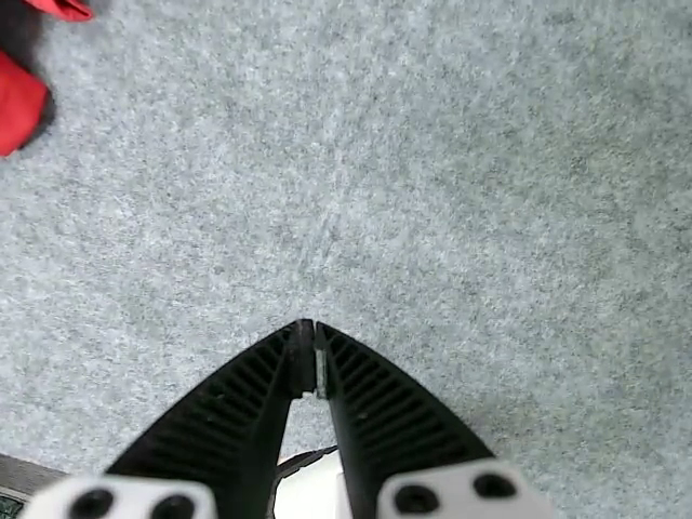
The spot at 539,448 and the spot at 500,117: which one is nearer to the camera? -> The spot at 500,117.
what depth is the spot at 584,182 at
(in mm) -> 207 mm.
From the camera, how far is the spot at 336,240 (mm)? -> 219 mm.
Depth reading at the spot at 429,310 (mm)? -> 232 mm.
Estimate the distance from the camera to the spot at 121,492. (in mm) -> 72 mm.
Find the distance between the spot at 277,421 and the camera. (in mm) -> 108 mm.
